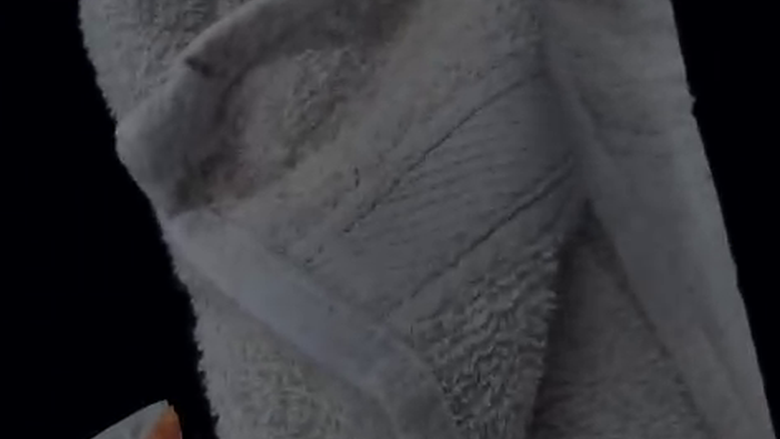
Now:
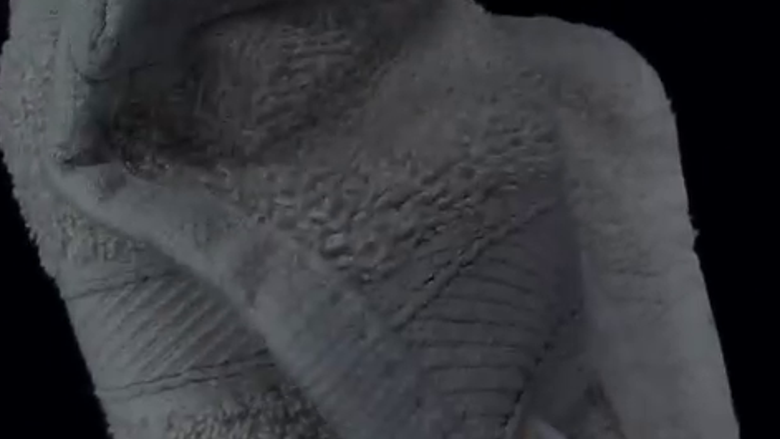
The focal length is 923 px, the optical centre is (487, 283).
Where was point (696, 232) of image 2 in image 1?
[693, 99]
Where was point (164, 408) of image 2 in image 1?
[223, 233]
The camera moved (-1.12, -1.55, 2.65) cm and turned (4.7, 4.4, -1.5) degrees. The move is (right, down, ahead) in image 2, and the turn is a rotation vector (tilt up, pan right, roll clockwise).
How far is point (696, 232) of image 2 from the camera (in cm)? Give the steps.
In image 1: (693, 99)
Lens distortion: too large to triangulate
Depth: about 19.7 cm
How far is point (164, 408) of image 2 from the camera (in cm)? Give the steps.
In image 1: (223, 233)
Lens distortion: too large to triangulate
Depth: about 12.4 cm
